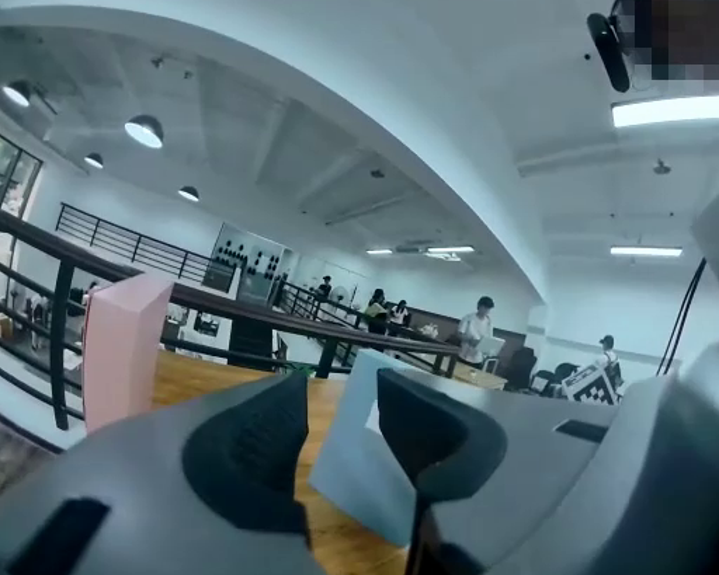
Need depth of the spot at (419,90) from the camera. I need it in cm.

118.8 centimeters from the camera.

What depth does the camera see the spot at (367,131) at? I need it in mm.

Around 1072 millimeters.

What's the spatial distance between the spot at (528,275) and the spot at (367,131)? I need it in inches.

About 118.8 inches.

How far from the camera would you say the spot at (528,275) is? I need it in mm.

The depth is 2703 millimeters.

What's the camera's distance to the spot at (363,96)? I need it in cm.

It's about 92.3 centimeters away.

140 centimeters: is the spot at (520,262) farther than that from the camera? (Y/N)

Y

